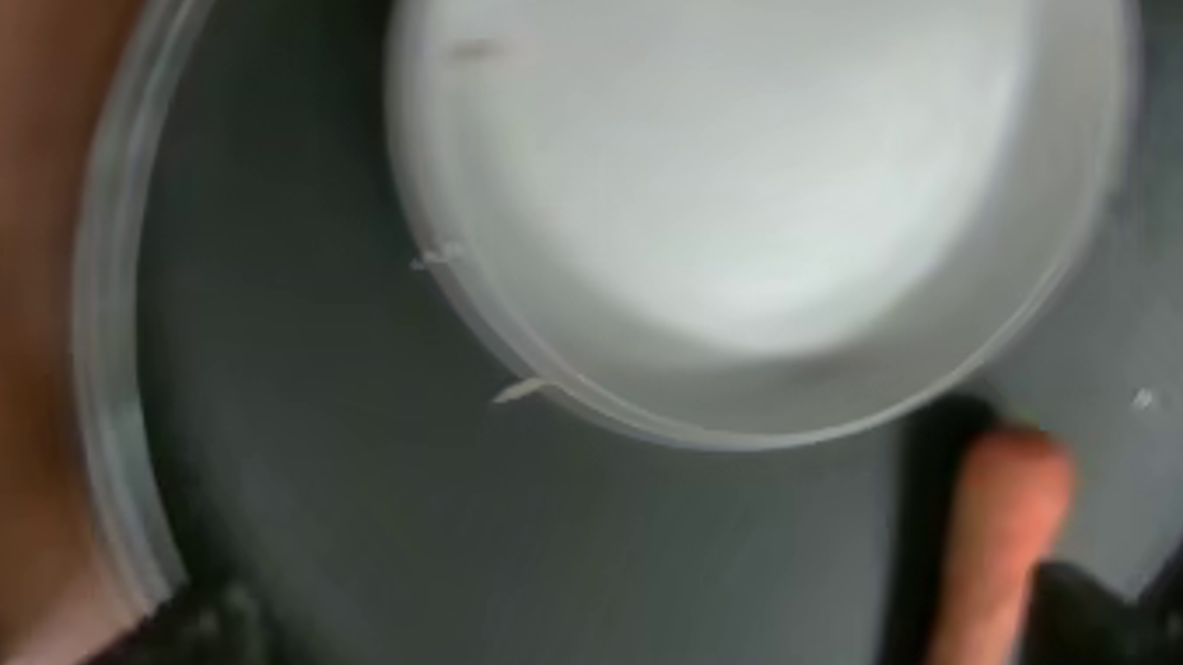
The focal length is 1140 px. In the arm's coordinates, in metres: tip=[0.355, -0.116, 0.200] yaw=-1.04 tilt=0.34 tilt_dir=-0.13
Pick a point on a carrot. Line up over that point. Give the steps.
Carrot: at (1016, 470)
Where the gripper would land: (480, 213)
Gap right in the image ≈ 0.146 m
Gap up in the image ≈ -0.074 m
Image right, in the arm's axes = (cos(yaw), sin(yaw)) = (cos(-1.04), sin(-1.04)) = (0.506, -0.862)
Image up, in the arm's axes = (-sin(yaw), cos(yaw)) = (0.862, 0.506)
Move = gap right · image right + gap up · image up = 0.146 · (0.506, -0.862) + (-0.074) · (0.862, 0.506) = (0.010, -0.163) m
New position = tip + move = (0.355, -0.116) + (0.010, -0.163) = (0.365, -0.279) m
Distance to move = √(0.010² + (-0.163)²) = 0.163 m
Lined up before the move (within 0.02 m)? 0.163 ≥ 0.02, so no
